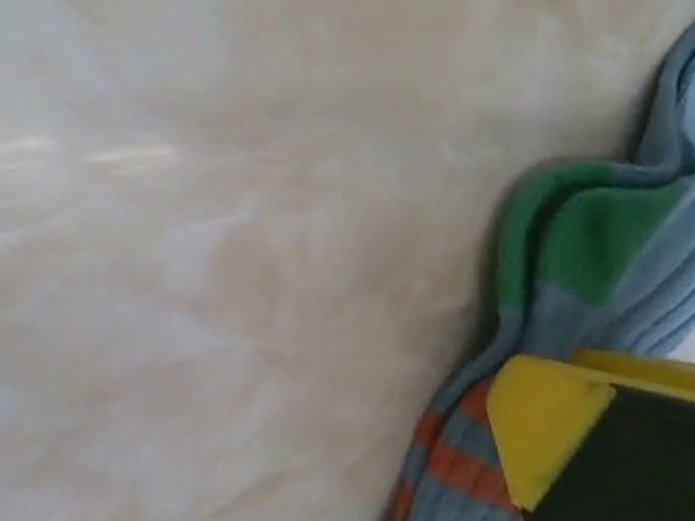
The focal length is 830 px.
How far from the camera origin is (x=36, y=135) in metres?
0.143

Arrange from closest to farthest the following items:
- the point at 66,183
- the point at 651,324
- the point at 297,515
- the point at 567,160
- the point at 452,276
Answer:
1. the point at 66,183
2. the point at 297,515
3. the point at 452,276
4. the point at 567,160
5. the point at 651,324

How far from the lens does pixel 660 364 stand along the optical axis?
0.239 meters

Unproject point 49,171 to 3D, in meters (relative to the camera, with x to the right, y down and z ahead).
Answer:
(-0.054, -0.016, 0.146)

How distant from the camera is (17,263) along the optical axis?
144 mm

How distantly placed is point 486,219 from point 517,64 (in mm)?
40

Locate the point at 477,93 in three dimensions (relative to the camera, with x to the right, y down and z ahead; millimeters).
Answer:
(31, -41, 218)

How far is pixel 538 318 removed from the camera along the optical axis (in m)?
0.238

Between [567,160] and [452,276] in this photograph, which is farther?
[567,160]

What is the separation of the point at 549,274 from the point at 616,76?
0.205ft

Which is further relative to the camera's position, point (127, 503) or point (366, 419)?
point (366, 419)

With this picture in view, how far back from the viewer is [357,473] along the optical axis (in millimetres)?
214

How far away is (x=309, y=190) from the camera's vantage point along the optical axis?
18.7cm

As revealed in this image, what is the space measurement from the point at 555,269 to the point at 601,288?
0.017 metres

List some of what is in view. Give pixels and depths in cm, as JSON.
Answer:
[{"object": "sock", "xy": [689, 188], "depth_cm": 25.8}]

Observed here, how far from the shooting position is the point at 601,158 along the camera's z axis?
25.8cm

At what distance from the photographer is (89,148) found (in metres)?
0.150

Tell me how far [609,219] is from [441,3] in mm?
80
